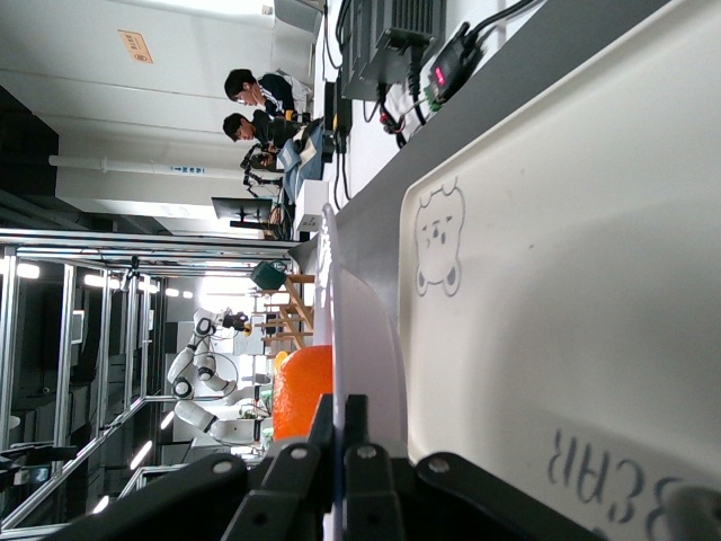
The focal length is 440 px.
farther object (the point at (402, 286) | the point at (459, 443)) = point at (402, 286)
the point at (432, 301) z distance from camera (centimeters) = 40
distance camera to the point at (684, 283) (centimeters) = 17
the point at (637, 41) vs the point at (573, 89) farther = point at (573, 89)
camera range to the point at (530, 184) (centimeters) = 26
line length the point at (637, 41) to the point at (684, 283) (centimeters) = 10
